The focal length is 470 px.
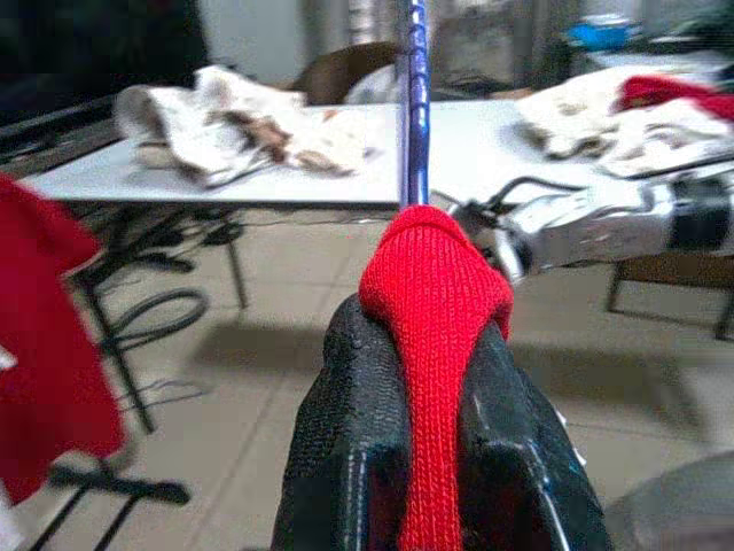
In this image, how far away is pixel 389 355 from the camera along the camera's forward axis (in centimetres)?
6.7

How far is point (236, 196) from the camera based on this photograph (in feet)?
2.543

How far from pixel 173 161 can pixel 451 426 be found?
95.7 centimetres

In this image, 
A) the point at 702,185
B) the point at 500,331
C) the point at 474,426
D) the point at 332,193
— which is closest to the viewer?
the point at 474,426

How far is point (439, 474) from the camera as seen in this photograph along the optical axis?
58 millimetres

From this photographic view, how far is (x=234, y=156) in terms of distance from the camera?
0.869 m

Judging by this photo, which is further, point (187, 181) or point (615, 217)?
point (187, 181)

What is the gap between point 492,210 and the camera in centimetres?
40.2

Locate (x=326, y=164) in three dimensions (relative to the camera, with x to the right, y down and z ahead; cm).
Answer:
(-8.0, -19.5, 84.6)

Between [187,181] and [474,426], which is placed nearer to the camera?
[474,426]

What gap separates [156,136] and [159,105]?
87mm

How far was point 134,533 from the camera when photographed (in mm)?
966

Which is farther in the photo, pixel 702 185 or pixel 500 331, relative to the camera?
pixel 702 185

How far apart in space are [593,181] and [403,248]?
2.402 ft

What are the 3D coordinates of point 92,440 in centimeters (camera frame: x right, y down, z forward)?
(-54.2, 32.9, 90.1)

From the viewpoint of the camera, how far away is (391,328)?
6.9 cm

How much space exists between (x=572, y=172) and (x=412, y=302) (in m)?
0.774

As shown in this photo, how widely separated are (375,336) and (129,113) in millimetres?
1007

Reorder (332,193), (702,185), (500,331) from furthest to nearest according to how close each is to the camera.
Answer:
(332,193), (702,185), (500,331)

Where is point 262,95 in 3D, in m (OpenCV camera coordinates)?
(-0.208, -0.339, 0.894)

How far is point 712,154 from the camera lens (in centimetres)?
72.6

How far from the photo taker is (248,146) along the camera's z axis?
2.934ft

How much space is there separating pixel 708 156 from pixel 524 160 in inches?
10.80
